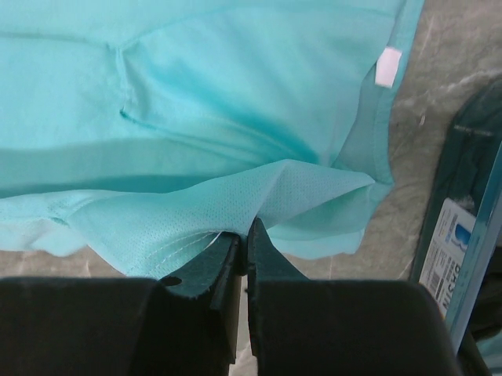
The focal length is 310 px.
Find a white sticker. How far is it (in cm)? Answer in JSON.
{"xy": [387, 63], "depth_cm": 22.4}
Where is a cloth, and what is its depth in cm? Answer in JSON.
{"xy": [165, 123], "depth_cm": 21.8}
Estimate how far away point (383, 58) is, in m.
0.222
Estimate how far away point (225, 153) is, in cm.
23.1
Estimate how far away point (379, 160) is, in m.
0.249
